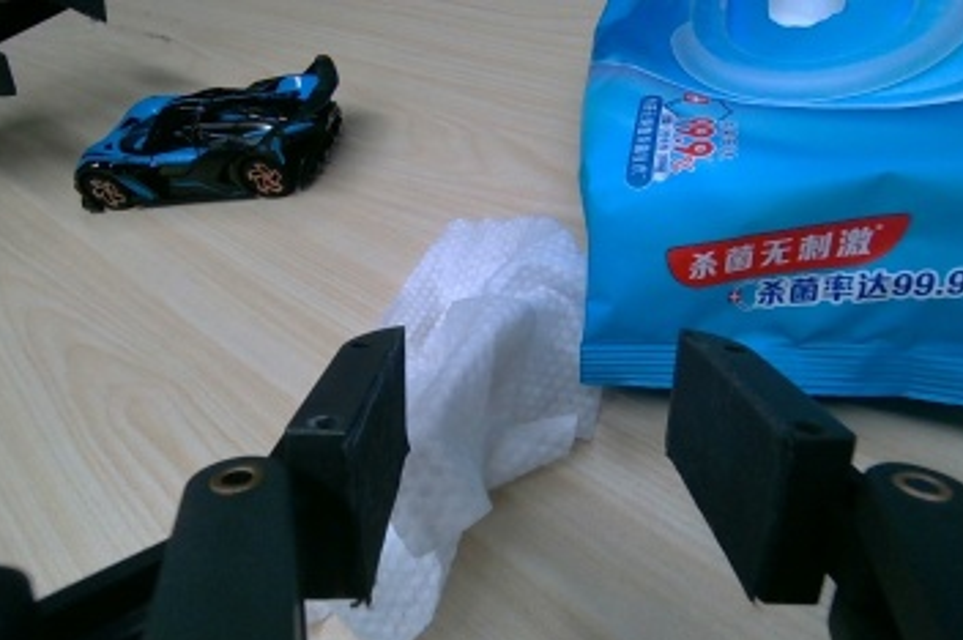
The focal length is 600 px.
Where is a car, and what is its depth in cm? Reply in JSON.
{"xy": [214, 143], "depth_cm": 27.0}
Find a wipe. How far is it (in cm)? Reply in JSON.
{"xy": [833, 236], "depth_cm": 13.6}
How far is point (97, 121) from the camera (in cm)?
37.5
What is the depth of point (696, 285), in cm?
14.7
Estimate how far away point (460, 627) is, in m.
0.143
